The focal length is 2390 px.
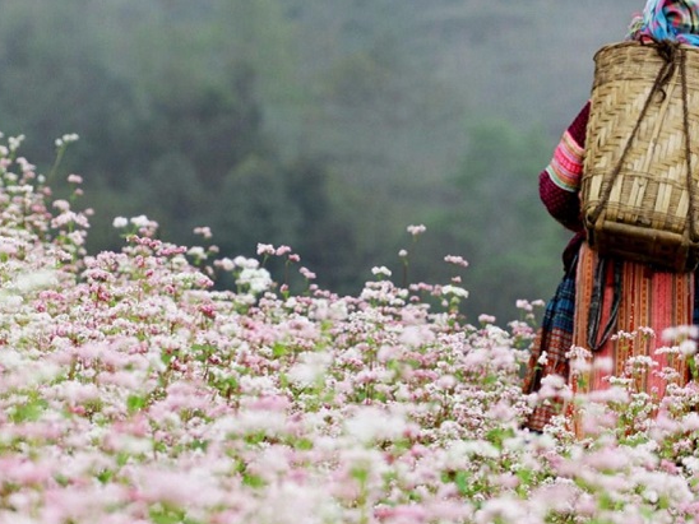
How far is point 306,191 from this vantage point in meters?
44.2

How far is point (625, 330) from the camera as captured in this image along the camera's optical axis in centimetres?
1039

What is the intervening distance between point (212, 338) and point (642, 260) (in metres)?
2.02

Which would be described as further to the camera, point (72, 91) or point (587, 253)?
point (72, 91)

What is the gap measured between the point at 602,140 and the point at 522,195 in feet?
130

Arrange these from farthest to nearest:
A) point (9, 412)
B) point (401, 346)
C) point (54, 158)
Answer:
point (54, 158) → point (401, 346) → point (9, 412)

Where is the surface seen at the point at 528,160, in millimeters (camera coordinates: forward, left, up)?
(49298, -3694, 2103)

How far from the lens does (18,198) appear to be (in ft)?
50.5

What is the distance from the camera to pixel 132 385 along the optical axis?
20.1 feet

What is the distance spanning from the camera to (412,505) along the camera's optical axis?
235 inches

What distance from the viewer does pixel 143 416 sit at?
695 cm

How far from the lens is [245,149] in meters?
46.8

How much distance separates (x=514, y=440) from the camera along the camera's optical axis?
6.56 m

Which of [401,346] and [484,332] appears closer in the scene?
[401,346]

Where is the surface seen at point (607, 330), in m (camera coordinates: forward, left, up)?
(10.44, -1.13, -0.30)

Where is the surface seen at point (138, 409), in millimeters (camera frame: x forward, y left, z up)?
(7010, 618, -433)

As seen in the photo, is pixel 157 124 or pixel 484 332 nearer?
pixel 484 332

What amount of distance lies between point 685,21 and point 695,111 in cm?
71

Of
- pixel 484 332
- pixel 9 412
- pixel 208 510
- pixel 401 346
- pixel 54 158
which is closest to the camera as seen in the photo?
pixel 208 510

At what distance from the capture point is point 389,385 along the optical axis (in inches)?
381

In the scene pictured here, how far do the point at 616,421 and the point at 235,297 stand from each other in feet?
5.76

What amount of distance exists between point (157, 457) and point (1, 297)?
1861mm

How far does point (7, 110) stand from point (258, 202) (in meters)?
6.34
